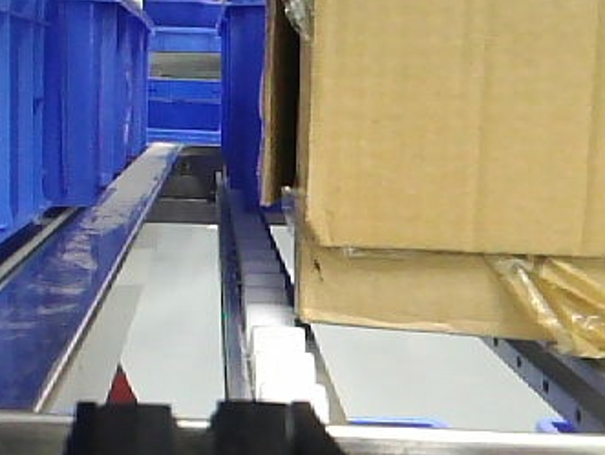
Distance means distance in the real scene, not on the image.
How far are the spot at pixel (373, 70) and the spot at pixel (443, 251) from each other? Reply in plain English. -> Roughly 8.0 cm in a straight line.
Distance of the spot at pixel (384, 19) from the lens? Reply in plain English. -> 36.2 cm, roughly.
is the spot at pixel (242, 72) nearer to camera compared to the spot at pixel (373, 70)
Return a boolean. -> False
Give me the range from the camera to the spot at pixel (24, 44). Reply in plain English. -> Approximately 55.2 cm.
camera to the spot at pixel (443, 251) distance pls
Reply in plain English. -> Roughly 37.9 cm.
how far is it the spot at pixel (529, 156) to the spot at pixel (22, 444)
Reply in plain English. -> 24.7 cm
